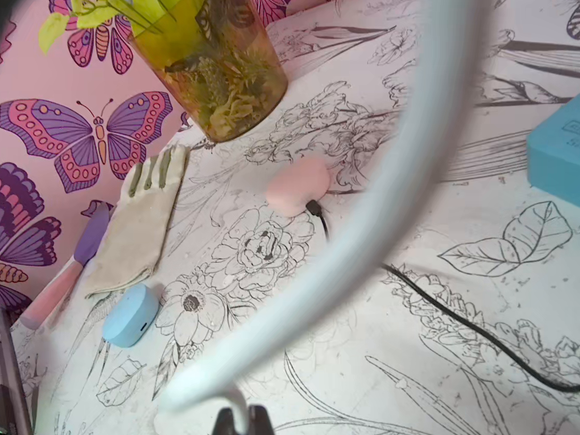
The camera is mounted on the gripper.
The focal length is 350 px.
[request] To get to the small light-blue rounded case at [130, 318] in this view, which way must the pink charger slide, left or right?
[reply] left
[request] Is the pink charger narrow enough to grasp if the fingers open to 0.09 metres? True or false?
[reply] true
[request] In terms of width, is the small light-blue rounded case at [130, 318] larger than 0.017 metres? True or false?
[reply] true
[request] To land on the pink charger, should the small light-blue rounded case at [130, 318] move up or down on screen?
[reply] up
